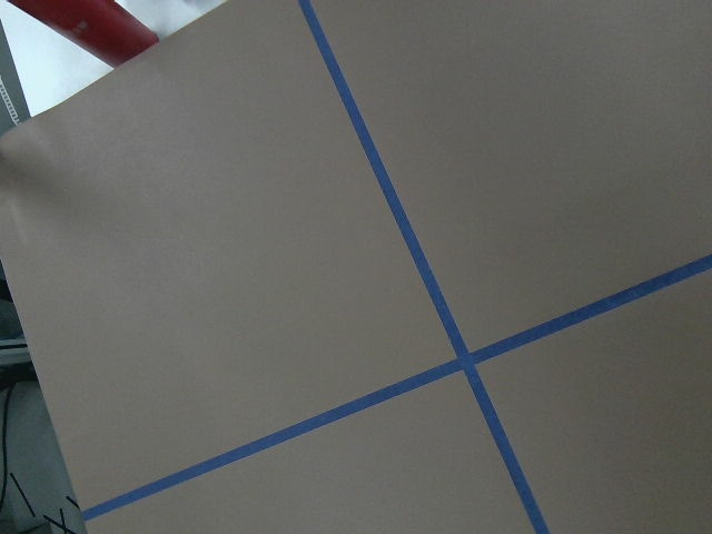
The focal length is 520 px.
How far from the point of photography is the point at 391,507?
1.408 ft

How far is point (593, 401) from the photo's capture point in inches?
15.70

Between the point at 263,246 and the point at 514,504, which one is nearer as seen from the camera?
the point at 514,504

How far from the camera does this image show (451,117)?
1.445ft

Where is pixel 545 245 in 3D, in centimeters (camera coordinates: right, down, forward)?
(15.1, -2.0, 41.5)

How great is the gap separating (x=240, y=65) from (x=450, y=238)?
260 mm

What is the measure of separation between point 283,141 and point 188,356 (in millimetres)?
218

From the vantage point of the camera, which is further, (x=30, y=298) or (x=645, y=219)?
(x=30, y=298)

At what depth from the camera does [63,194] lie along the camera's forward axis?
20.96 inches

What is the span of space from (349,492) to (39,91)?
62.7cm

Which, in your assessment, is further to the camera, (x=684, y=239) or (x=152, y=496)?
(x=152, y=496)

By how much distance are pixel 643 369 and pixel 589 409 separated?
0.051 meters

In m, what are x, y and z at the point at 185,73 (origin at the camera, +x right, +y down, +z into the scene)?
(-0.168, -0.193, 0.508)

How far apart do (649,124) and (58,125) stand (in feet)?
1.836

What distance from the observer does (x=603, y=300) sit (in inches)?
15.82

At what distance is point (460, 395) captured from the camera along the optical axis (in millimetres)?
422

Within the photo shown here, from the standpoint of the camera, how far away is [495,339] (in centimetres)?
41.9

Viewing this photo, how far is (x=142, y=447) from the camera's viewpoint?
1.603 ft

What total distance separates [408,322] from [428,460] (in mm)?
114

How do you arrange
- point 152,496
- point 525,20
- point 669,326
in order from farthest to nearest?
point 152,496 → point 525,20 → point 669,326

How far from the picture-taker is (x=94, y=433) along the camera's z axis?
0.503m

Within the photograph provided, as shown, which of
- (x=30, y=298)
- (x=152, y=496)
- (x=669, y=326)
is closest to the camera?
(x=669, y=326)

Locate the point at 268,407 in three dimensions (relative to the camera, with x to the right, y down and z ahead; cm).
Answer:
(-7.8, 12.3, 46.1)
